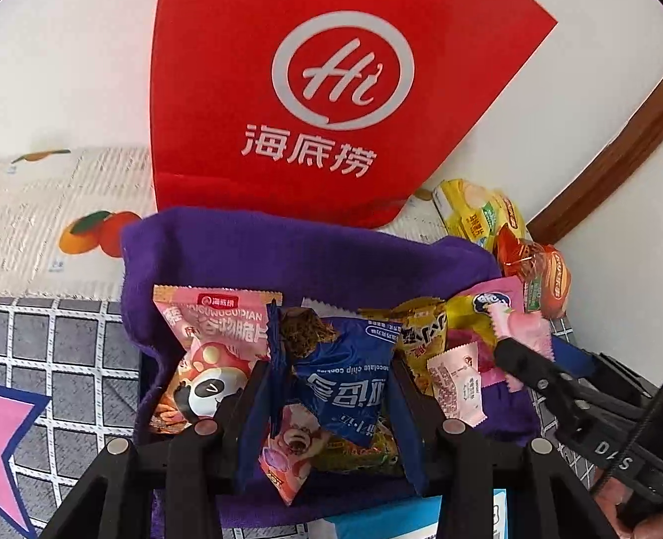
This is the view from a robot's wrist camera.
- Euclidean the purple cloth bin at pixel (215,244)–the spot at (183,192) (centimetres): 5
- camera-to-spot at (244,117) distance (centimetres): 17
- pixel of the red paper bag: (334,95)
